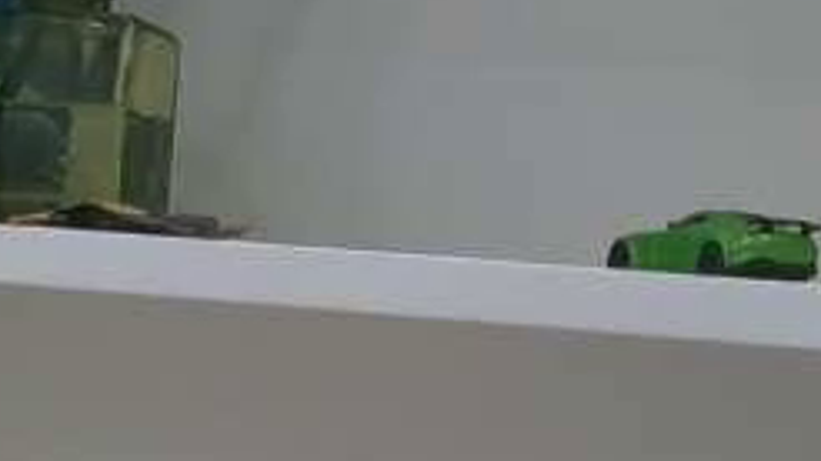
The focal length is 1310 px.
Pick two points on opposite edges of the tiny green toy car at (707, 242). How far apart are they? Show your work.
True span ≈ 7.1 cm
Opposite edges: (620, 236), (820, 250)
Apparent span = √((820 − 620)² + (250 − 236)²) = 200 px
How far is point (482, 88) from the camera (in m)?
0.612
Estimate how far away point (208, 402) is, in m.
0.639
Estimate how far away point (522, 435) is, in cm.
61.0
